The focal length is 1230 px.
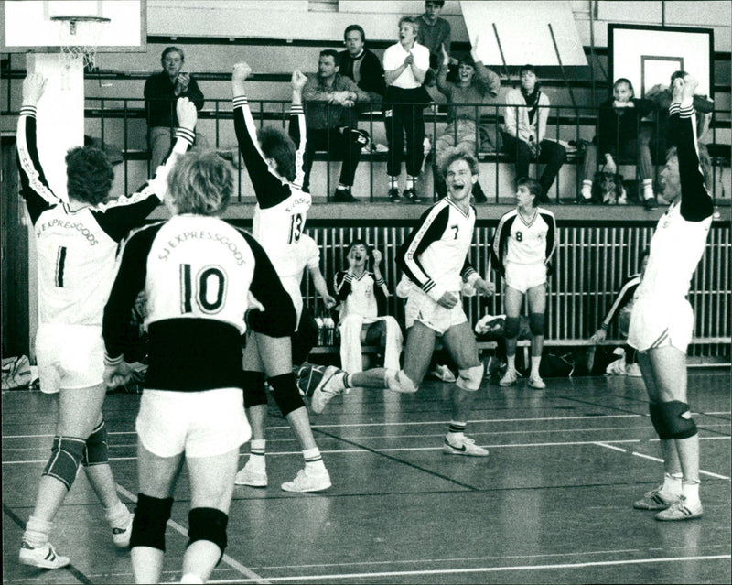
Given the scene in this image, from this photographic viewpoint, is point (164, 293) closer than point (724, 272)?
Yes

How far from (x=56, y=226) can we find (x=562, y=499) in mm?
3582

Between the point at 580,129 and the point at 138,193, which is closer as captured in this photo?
the point at 138,193

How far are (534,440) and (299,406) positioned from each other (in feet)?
10.0

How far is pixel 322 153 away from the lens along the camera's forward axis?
16.6 metres

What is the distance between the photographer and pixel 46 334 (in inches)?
236

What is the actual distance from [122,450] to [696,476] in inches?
180

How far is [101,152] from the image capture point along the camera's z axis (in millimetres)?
6043

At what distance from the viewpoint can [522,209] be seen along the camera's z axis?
14445 mm

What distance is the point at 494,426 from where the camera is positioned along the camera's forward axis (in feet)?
35.6

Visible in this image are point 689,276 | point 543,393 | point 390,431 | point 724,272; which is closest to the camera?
point 689,276

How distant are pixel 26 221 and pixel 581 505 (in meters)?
8.96

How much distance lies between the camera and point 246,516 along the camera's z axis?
709 cm

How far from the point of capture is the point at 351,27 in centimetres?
1608

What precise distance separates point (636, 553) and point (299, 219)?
312 cm

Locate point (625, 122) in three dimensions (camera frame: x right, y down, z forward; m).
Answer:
(3.60, -2.36, 17.03)

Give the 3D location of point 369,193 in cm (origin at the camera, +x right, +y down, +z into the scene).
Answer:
(4, -137, 1698)

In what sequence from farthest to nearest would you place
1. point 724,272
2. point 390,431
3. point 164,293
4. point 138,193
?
point 724,272 > point 390,431 > point 138,193 > point 164,293

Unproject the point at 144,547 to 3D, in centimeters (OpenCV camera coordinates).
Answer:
(-80, 92, 443)

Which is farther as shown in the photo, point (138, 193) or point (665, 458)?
point (665, 458)

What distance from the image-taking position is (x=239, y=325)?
4.57 m

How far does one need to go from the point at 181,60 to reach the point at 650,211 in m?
6.42

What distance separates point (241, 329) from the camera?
15.1ft
